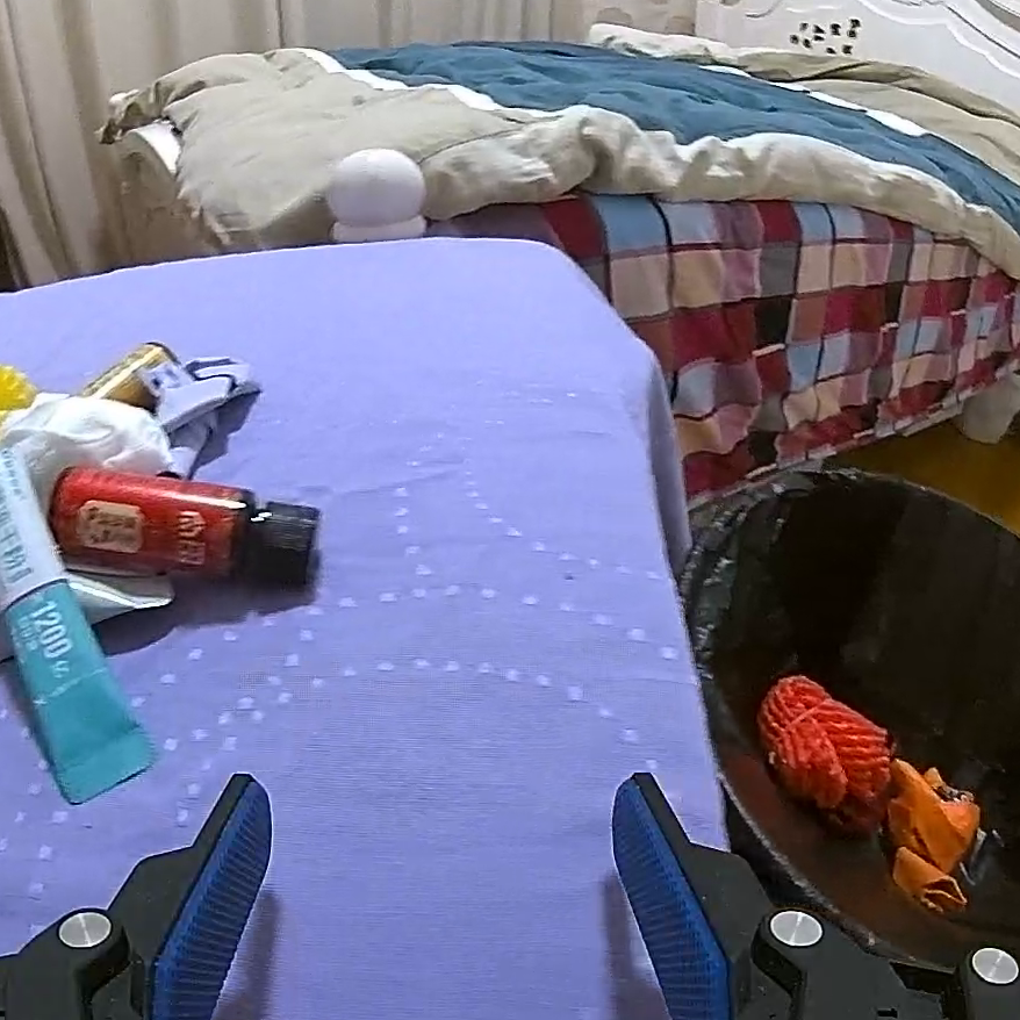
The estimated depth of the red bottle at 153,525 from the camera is 16.4 centimeters.
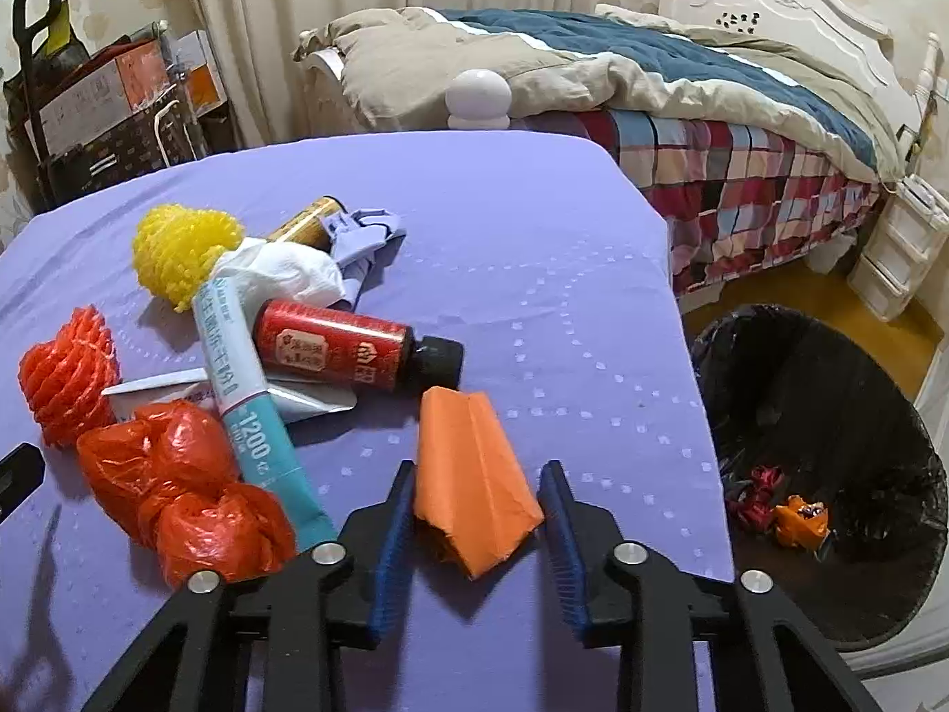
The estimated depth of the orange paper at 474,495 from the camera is 10.6 centimeters.
